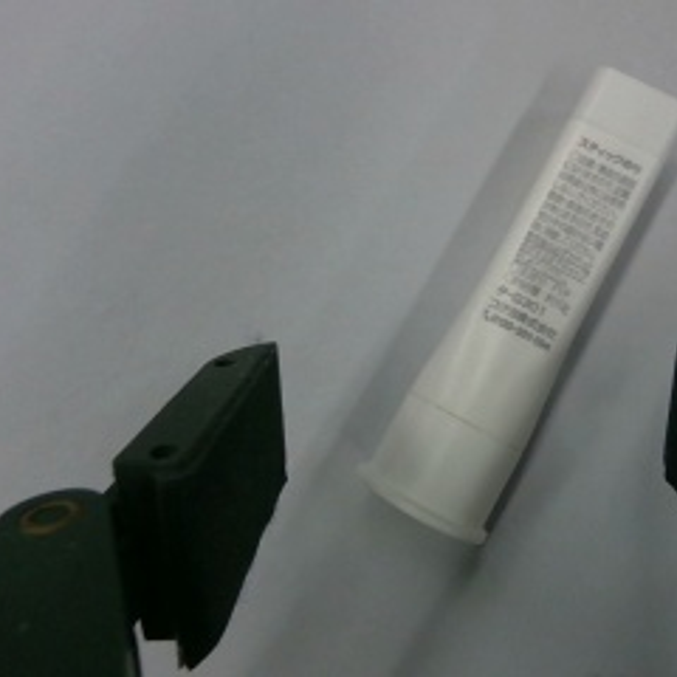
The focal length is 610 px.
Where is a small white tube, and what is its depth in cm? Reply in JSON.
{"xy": [452, 447], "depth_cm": 10.5}
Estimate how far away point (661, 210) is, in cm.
12.9
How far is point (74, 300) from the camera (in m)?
0.14
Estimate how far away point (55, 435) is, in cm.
13.3
